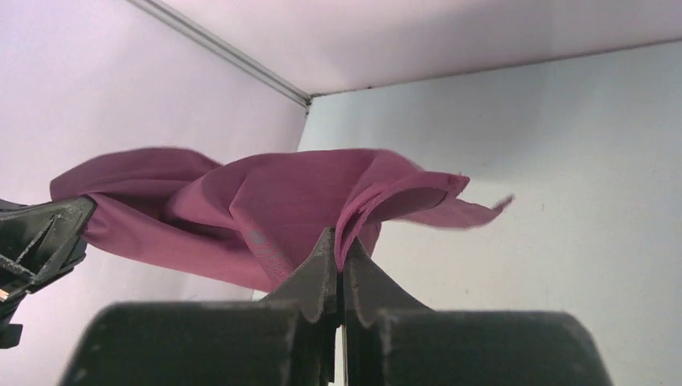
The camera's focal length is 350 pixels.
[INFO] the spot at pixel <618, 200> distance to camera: 43 cm
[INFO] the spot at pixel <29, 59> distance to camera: 61 cm
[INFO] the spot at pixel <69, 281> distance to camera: 70 cm
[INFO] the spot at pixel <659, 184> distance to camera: 41 cm
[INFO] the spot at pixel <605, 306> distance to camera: 41 cm
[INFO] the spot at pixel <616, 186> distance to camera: 44 cm
